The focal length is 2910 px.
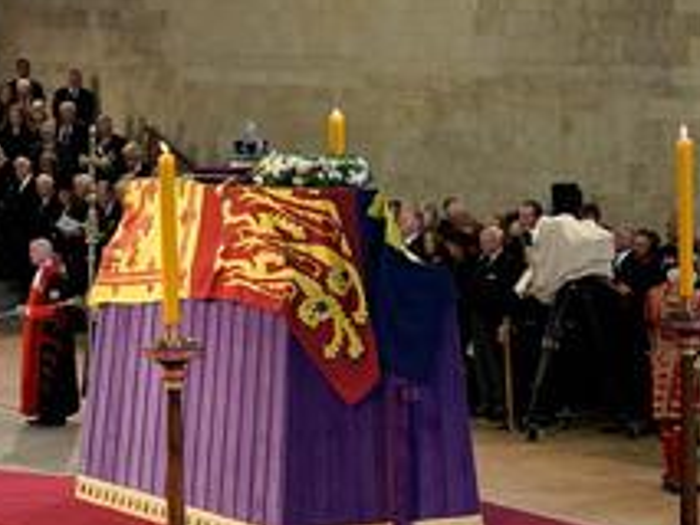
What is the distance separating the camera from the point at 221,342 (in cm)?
1199

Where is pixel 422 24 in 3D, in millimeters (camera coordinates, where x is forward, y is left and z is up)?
(24271, -602, 1987)

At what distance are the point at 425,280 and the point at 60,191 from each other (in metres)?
13.6

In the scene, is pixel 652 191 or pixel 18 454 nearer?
pixel 18 454

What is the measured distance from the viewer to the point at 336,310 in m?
11.6

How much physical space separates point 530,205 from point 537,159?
98.6 inches

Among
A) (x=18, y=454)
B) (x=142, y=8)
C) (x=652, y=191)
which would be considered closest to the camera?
(x=18, y=454)

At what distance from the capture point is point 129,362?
41.8 feet

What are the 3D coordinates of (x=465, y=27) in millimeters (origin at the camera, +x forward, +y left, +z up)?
(23797, -939, 1920)

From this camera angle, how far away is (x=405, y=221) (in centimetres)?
2005

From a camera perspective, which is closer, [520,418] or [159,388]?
[159,388]

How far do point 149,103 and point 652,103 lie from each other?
7.62 meters

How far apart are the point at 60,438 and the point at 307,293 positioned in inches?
317

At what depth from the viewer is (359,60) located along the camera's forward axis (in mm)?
25082

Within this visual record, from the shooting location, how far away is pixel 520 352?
20.0m

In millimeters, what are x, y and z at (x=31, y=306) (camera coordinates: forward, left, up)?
(19861, 2185, -304)

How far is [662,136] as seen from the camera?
21839 millimetres

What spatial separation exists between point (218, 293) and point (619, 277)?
8.09m

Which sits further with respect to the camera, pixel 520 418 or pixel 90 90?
pixel 90 90

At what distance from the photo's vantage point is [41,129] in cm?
2650

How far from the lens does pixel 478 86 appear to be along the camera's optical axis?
2363 cm

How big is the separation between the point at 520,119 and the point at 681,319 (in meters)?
12.0

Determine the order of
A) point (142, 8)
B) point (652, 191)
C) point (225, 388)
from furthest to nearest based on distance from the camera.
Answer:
point (142, 8) → point (652, 191) → point (225, 388)
